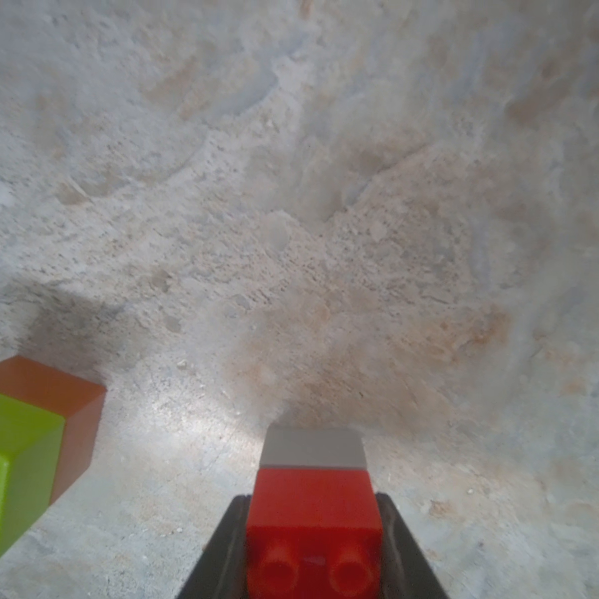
Please estimate the fingertips' distance from the red lego brick at pixel (313,517). Answer in inches.
Answer: 0.9 inches
